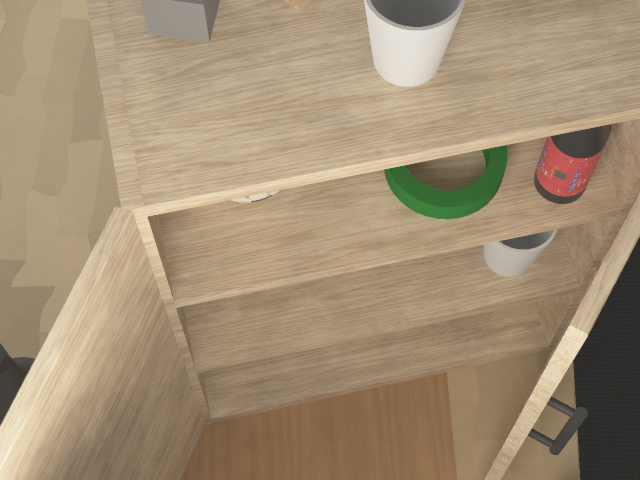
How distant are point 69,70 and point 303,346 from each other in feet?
1.916

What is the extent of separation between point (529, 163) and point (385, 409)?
40.9 cm

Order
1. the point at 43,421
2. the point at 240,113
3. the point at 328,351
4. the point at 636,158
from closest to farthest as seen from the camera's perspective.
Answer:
the point at 43,421
the point at 240,113
the point at 636,158
the point at 328,351

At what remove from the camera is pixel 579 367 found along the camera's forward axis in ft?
7.591

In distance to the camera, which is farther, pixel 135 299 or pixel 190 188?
pixel 135 299

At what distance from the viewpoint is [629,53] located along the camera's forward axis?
0.870 metres

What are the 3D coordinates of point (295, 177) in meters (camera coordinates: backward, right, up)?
(-0.828, -0.018, 0.045)

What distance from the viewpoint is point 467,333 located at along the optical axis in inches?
53.16

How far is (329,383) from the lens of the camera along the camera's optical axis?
4.348 ft

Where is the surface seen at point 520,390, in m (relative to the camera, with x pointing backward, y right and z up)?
(-1.340, 0.232, -0.174)

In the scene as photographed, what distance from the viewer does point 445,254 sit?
3.922 feet

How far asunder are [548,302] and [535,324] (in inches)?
2.23

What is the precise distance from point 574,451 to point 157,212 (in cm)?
67.9

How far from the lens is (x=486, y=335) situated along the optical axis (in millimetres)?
1349

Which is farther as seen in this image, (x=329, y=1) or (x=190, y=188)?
(x=329, y=1)

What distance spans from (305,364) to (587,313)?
594 millimetres

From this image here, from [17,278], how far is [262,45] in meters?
0.646

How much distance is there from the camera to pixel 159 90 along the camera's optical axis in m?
0.858

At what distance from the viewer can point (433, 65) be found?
0.837 meters

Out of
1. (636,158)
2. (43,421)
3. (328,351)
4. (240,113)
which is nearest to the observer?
(43,421)

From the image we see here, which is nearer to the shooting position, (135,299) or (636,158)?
(135,299)

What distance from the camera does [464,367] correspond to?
1.346 metres

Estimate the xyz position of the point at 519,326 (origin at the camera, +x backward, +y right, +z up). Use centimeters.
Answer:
(-135.4, 23.3, -10.1)
